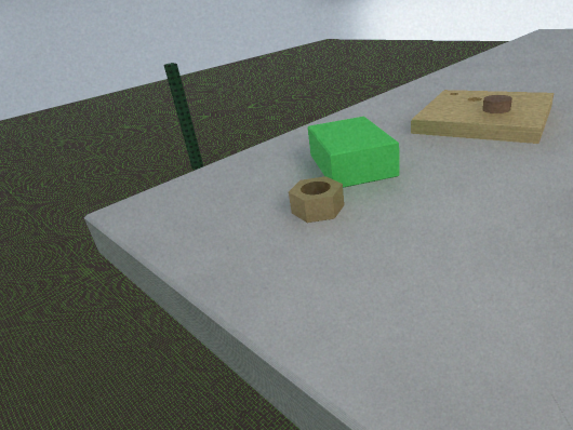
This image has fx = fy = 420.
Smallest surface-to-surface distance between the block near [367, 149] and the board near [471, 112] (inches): 1.6
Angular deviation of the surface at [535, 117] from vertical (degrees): 90
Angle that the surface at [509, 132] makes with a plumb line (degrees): 0
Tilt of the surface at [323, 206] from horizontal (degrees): 90
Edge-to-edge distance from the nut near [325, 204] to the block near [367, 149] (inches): 0.4
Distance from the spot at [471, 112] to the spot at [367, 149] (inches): 4.7
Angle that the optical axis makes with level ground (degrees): 29
